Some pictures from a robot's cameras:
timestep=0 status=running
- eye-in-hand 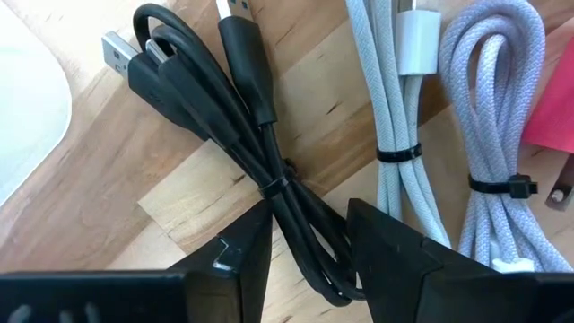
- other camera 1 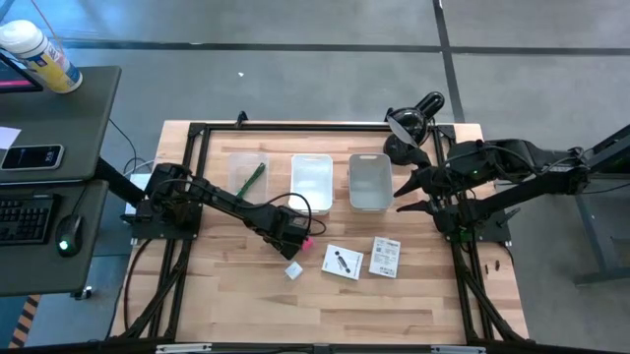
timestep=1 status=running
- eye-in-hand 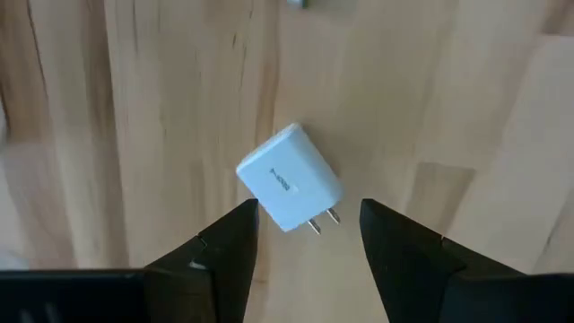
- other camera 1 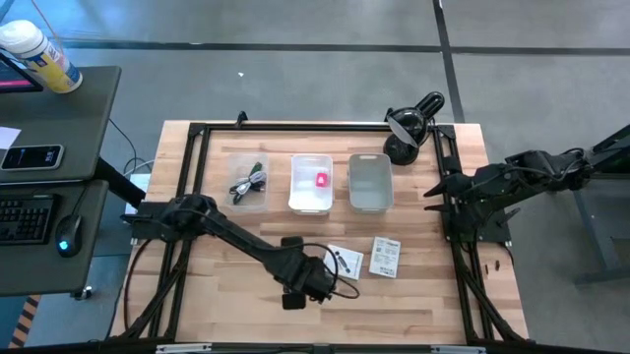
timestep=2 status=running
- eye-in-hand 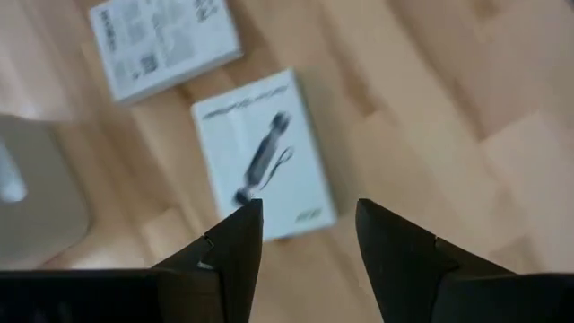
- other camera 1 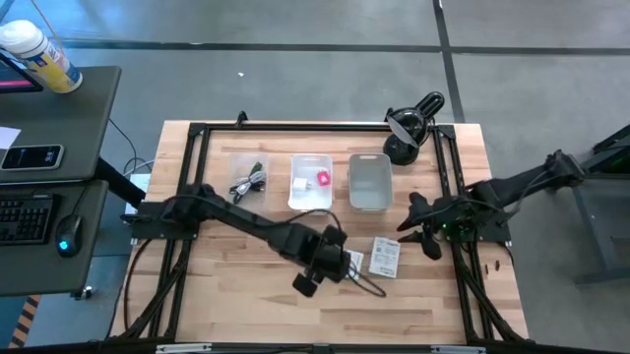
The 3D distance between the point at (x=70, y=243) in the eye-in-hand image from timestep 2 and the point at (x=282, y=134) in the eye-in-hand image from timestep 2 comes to 21.5 cm.
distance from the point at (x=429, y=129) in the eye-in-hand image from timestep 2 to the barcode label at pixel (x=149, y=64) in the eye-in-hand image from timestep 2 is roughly 22.5 cm
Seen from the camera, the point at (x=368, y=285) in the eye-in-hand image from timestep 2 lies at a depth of 21.9 cm.
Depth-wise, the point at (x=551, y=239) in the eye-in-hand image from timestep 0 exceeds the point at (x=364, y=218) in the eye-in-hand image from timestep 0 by 2.3 cm.
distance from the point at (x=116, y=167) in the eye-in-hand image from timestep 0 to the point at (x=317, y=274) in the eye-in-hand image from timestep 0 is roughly 9.0 cm
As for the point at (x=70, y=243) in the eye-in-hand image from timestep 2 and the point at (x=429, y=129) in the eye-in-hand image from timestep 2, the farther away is the point at (x=70, y=243) in the eye-in-hand image from timestep 2.
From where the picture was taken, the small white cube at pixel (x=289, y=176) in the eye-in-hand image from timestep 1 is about 14.6 cm away.
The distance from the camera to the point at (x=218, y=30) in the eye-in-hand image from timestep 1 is 15.6 cm.
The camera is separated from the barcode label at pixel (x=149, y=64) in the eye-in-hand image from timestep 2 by 23.6 cm.
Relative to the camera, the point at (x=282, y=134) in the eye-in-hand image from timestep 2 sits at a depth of 21.5 cm.
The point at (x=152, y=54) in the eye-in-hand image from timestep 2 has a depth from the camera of 23.5 cm.
